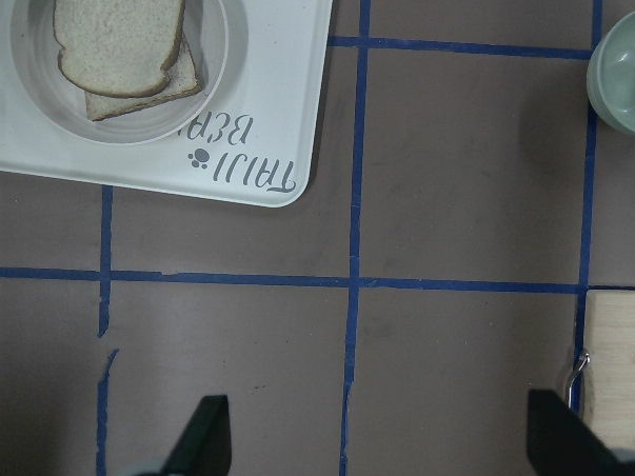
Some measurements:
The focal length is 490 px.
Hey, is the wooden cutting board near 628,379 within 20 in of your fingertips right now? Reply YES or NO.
YES
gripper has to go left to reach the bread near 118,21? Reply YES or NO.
YES
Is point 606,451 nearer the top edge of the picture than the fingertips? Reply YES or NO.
NO.
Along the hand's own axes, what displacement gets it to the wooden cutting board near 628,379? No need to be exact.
You'd move 27 cm right, 13 cm down and 31 cm forward.
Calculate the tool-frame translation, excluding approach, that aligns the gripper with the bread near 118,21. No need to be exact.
To line the gripper up with the bread near 118,21 in its own frame, it should move 20 cm left and 20 cm up.
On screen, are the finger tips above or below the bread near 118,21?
The finger tips appear below the bread near 118,21 in the picture.
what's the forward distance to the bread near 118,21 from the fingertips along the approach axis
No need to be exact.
29 cm along the approach axis.
